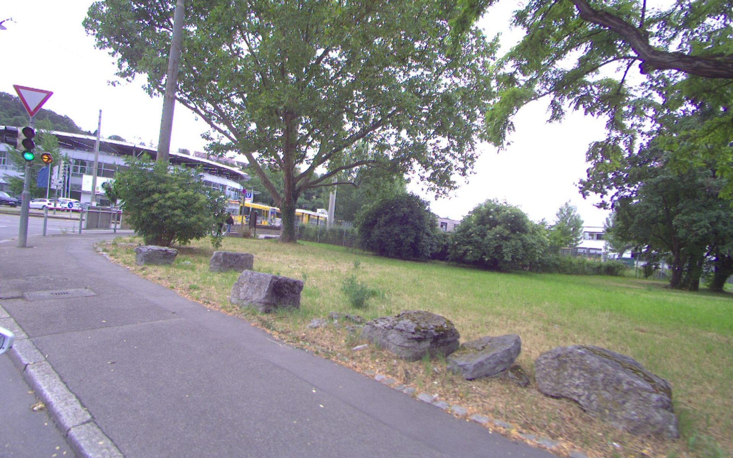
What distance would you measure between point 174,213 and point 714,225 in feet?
89.3

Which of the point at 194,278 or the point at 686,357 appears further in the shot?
the point at 194,278

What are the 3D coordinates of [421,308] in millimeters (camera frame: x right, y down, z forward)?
(1073, 1332, 7557)

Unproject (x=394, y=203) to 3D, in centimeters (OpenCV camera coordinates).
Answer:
(169, -220, 2400)

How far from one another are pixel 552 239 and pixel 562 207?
135 feet

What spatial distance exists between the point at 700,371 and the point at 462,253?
1787 centimetres

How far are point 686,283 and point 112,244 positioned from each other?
31.3 meters

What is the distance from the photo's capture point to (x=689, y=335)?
7.46 meters

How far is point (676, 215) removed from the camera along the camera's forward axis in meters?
24.1

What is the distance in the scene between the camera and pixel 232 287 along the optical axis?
6940mm

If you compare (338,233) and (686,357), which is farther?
(338,233)

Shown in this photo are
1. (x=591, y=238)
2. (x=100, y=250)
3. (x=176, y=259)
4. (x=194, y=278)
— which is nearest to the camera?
(x=194, y=278)

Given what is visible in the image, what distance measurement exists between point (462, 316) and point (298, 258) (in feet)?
28.9

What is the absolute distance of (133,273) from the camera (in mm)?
7600

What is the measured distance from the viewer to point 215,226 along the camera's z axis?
1208 cm

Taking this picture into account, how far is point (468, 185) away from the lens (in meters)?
21.7

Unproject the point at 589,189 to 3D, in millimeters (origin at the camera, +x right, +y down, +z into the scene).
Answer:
(14418, -3096, 24558)

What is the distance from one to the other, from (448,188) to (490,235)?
3.83m

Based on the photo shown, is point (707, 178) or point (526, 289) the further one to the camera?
point (707, 178)

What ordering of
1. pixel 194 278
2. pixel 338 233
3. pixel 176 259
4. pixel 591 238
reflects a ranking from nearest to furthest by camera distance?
1. pixel 194 278
2. pixel 176 259
3. pixel 338 233
4. pixel 591 238

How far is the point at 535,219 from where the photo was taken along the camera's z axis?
83.1 feet

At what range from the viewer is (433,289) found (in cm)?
992

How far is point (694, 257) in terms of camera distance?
23793 mm
